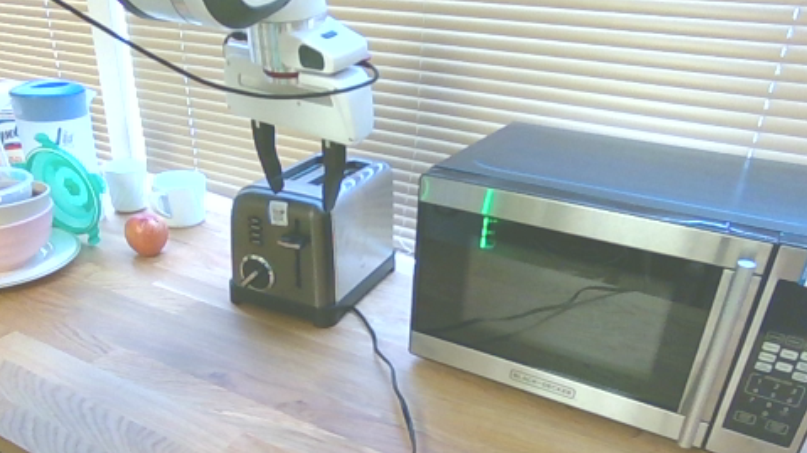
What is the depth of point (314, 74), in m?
0.688
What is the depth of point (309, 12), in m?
0.669
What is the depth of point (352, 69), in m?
0.687
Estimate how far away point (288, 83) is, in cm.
73.2
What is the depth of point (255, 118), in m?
0.801
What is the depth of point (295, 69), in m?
0.708
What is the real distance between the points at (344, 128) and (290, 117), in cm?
7.7
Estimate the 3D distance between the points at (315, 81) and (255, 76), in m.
0.097
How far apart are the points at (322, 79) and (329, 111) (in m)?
0.038
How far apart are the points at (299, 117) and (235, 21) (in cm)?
15.7
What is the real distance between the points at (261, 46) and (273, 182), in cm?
18.7
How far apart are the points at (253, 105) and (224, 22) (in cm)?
18.0
